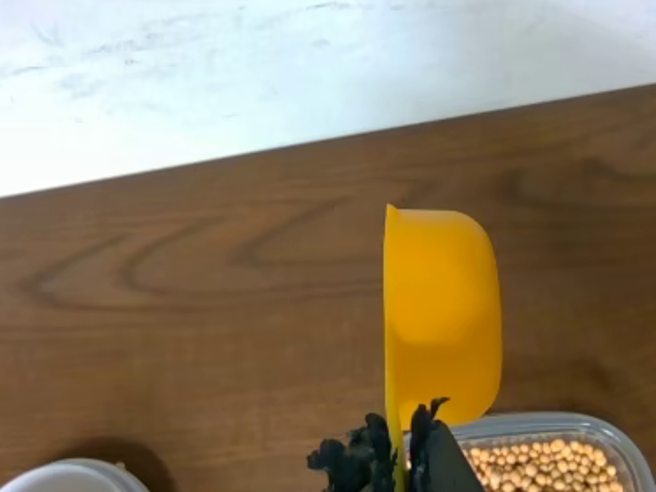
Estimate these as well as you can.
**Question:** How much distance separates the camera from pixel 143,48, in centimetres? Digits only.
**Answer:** 43.4

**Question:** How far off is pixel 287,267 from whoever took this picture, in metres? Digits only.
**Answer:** 0.481

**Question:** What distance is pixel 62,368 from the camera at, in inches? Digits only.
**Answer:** 19.1

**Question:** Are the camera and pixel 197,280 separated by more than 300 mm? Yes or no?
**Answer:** yes

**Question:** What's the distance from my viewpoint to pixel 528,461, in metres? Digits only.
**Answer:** 0.330

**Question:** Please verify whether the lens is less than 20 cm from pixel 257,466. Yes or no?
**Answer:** no

